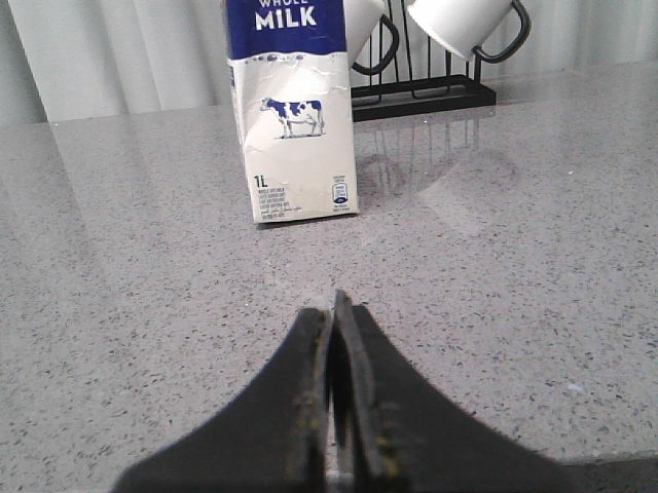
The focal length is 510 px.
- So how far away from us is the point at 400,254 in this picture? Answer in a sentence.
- Seen from the camera, the point at 400,254 lies at a depth of 0.302 meters.
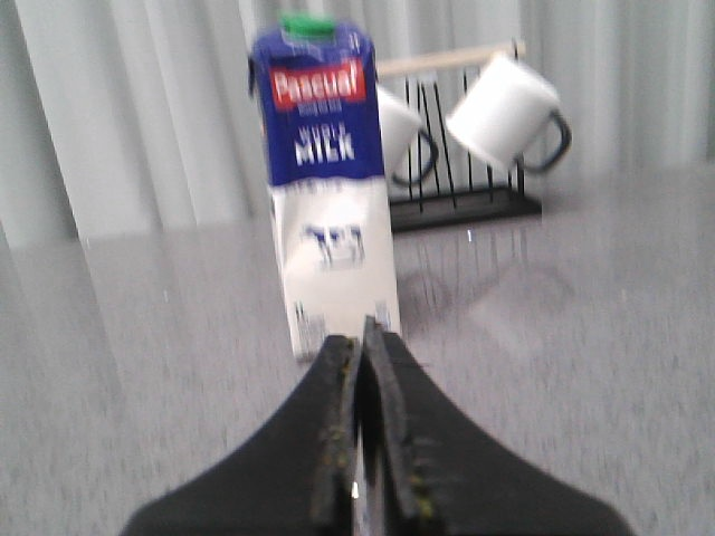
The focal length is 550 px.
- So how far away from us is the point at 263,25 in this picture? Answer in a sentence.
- Seen from the camera, the point at 263,25 lies at a depth of 0.706 meters.
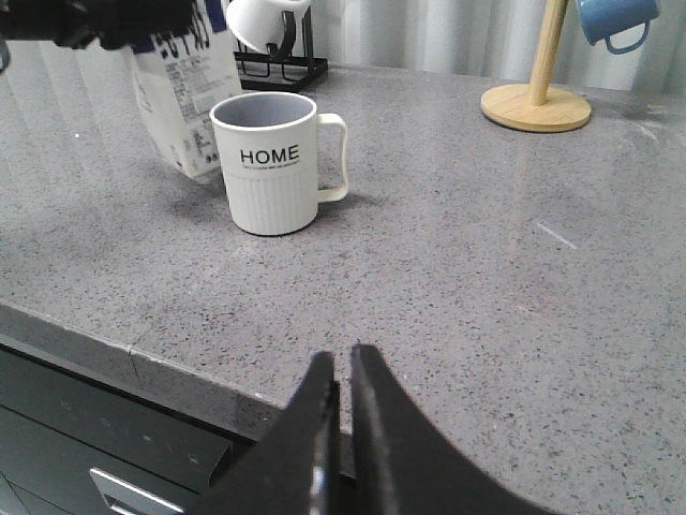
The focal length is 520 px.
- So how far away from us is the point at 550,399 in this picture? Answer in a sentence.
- Seen from the camera, the point at 550,399 lies at a depth of 0.277 meters.
